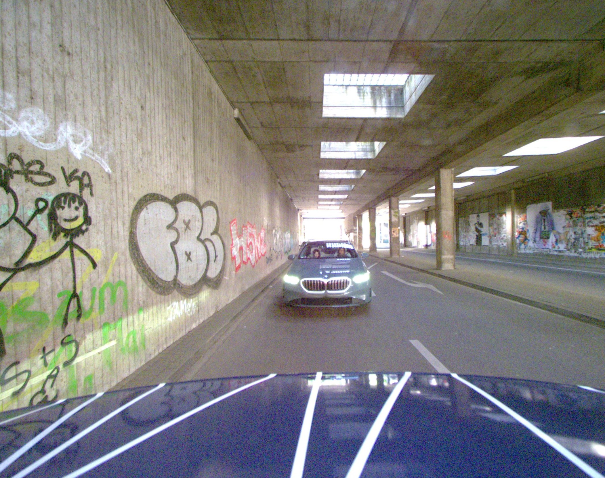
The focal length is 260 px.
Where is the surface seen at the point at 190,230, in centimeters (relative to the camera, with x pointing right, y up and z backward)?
(-187, 13, -454)

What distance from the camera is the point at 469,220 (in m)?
22.2

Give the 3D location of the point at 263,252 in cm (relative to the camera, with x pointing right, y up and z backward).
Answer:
(-151, -53, -1047)

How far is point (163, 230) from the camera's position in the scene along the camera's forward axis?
12.3 feet

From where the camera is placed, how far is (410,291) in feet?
25.2

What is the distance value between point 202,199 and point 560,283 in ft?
35.7

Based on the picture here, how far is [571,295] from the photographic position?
20.7 ft

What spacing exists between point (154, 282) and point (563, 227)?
18.9 metres

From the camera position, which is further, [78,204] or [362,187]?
[362,187]

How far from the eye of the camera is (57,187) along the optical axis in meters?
2.33

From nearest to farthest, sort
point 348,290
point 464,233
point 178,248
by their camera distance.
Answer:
point 178,248 < point 348,290 < point 464,233

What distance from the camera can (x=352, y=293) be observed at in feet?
16.2

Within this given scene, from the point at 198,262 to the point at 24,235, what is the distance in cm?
277

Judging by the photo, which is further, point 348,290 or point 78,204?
point 348,290

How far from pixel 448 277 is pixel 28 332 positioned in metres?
10.1

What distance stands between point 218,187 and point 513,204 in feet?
63.6

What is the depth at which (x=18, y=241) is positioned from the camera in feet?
6.63

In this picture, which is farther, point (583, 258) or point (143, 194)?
point (583, 258)

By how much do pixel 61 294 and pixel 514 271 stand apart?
558 inches

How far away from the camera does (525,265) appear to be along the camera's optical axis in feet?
42.7

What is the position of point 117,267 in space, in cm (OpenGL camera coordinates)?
(-196, -31, -294)

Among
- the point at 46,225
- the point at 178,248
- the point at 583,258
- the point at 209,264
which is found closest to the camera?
the point at 46,225

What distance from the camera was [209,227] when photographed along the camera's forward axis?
532 centimetres
